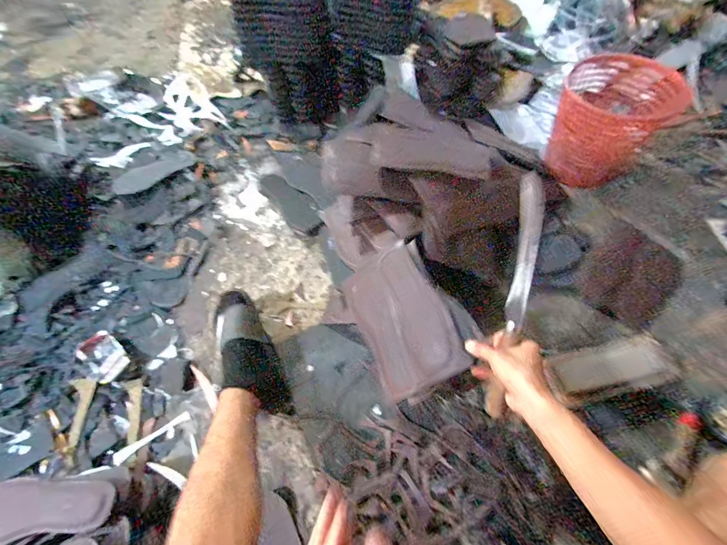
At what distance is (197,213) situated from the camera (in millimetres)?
911

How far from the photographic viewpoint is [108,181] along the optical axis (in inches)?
36.71

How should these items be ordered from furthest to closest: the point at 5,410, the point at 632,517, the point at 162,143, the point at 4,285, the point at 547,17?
the point at 547,17
the point at 162,143
the point at 4,285
the point at 5,410
the point at 632,517

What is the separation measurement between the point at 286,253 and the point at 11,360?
0.62 meters

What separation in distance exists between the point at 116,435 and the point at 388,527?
56.1 centimetres

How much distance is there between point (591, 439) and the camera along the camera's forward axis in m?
0.38

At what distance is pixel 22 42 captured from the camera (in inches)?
64.45

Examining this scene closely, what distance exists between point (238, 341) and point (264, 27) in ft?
3.21

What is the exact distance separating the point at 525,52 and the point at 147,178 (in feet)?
4.06

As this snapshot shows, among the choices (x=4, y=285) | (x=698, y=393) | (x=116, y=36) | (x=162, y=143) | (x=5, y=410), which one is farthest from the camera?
(x=116, y=36)

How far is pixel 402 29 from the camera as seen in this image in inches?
38.69

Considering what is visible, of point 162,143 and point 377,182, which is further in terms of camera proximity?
point 162,143

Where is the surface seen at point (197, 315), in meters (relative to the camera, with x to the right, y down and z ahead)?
(-0.380, 0.098, 0.754)

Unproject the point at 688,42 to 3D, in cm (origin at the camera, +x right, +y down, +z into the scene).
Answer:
(138.8, -98.2, 140.9)

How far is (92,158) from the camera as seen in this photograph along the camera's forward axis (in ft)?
3.19

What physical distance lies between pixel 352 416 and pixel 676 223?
0.90 metres

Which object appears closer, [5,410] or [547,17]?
[5,410]

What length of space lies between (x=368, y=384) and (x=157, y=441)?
1.451ft

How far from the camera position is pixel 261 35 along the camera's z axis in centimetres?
103.8

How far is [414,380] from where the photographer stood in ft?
1.81

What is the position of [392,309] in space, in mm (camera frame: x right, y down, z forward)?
(54, 69, 609)

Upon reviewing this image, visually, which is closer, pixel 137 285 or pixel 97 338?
pixel 97 338

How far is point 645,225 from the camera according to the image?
0.83 meters
